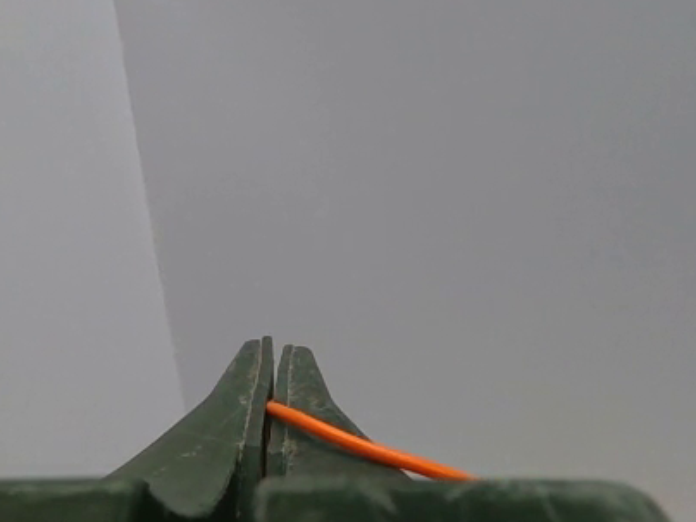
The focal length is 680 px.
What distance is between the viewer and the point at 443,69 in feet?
2.325

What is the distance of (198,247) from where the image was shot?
77.1cm

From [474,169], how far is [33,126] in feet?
1.436

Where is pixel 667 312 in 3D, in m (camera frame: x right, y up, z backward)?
(0.358, -0.059, -0.776)

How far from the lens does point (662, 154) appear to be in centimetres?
72.3

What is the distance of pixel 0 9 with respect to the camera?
521 millimetres

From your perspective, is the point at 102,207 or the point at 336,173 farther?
the point at 336,173

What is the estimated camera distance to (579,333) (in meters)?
0.785

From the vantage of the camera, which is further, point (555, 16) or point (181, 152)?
point (181, 152)

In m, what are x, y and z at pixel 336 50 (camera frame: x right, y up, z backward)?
(-0.013, 0.219, -0.711)

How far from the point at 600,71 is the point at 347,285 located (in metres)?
0.345

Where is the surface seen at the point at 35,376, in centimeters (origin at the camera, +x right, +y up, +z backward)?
(-24.5, -9.0, -51.1)

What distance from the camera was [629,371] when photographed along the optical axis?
0.799 meters

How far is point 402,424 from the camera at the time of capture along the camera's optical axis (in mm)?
823

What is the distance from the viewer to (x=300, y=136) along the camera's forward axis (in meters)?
0.733

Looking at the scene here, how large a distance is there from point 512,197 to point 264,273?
0.942 feet

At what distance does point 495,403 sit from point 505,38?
41.2 centimetres

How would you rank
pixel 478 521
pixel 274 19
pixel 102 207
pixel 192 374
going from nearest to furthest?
pixel 478 521 < pixel 102 207 < pixel 274 19 < pixel 192 374

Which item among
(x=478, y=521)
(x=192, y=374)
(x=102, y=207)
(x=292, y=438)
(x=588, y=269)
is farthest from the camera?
(x=192, y=374)

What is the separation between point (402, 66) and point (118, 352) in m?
0.413

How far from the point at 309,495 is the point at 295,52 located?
72.1cm

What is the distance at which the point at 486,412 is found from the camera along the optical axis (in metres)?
0.817
